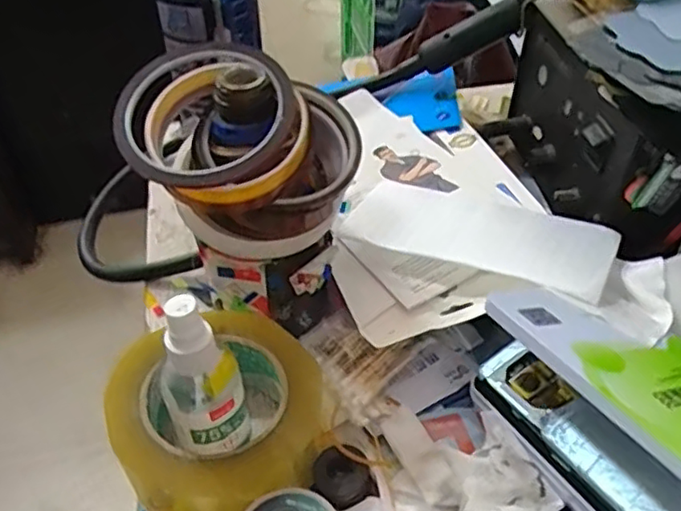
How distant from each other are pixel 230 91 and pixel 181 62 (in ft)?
0.123

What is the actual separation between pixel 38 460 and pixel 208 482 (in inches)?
40.95

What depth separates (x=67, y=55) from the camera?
0.679 meters

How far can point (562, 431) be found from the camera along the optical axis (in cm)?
33.5

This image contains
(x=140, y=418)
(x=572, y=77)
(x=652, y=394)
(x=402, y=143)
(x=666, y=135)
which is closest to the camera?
(x=652, y=394)

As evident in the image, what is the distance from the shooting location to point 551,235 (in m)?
0.421

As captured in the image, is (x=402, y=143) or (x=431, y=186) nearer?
(x=431, y=186)

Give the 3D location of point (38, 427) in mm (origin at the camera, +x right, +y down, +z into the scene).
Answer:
(-596, 340, 1215)

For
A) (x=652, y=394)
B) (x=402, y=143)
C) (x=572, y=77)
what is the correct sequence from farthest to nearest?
1. (x=402, y=143)
2. (x=572, y=77)
3. (x=652, y=394)

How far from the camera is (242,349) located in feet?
1.273

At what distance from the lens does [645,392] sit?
30.0 cm

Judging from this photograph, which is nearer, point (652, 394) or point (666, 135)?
point (652, 394)

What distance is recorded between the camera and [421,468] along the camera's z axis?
343 mm

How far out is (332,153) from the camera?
383mm

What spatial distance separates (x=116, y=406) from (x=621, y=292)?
30.7 centimetres

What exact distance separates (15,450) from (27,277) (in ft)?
1.744

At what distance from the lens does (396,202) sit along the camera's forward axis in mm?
468

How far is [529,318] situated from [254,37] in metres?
0.266

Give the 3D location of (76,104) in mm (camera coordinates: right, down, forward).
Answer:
(-364, -209, 868)

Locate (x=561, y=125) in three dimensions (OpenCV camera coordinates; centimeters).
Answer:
(17.0, -9.9, 50.4)

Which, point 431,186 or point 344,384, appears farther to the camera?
point 431,186

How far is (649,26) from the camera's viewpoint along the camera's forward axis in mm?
412

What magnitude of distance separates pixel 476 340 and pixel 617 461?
108 millimetres
